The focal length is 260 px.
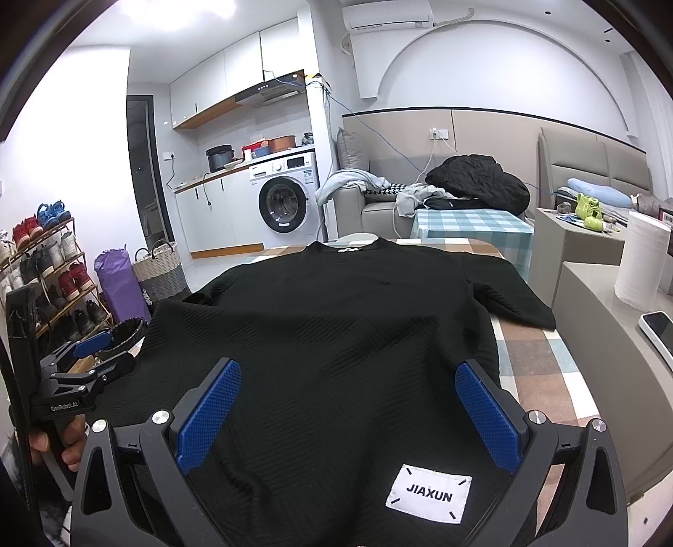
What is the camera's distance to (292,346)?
308 mm

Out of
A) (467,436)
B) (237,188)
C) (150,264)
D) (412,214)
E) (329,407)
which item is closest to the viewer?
(467,436)

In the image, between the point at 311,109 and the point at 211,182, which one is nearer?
the point at 311,109

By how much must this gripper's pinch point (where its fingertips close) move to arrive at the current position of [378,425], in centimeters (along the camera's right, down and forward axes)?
(2.6, 7.9, 6.4)

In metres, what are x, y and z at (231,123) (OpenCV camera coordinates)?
(-1.560, -2.235, 2.683)

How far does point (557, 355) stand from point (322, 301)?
0.356 metres

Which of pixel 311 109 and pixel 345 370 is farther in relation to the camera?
pixel 311 109

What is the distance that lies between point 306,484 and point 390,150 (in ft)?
9.982

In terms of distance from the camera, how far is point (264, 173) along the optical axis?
2.308m

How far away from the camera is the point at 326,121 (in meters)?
1.932

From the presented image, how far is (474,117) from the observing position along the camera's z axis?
2.250 metres

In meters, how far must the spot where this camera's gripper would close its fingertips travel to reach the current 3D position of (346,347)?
0.164

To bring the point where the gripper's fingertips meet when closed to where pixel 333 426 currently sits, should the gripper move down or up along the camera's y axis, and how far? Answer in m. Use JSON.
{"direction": "down", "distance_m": 0.082}

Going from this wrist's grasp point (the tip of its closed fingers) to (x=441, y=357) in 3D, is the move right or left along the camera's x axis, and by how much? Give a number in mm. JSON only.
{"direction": "right", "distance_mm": 93}

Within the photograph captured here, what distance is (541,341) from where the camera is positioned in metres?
0.259

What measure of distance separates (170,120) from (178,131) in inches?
8.57

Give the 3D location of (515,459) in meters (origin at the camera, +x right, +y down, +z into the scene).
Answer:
(0.052, 0.053, 0.053)

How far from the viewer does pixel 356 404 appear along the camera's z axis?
0.719 ft

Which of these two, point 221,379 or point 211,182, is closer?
point 221,379

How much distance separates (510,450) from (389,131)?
312.1cm

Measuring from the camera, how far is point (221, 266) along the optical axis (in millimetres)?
2600

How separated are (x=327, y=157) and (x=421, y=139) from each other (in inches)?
47.93

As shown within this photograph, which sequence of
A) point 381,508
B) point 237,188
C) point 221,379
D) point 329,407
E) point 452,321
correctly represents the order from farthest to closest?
point 237,188
point 452,321
point 329,407
point 381,508
point 221,379

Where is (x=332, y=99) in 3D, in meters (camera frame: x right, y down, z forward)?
(-0.144, -1.877, 2.051)

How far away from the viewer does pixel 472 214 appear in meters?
1.455

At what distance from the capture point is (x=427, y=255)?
0.539 m

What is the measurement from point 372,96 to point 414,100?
49.6cm
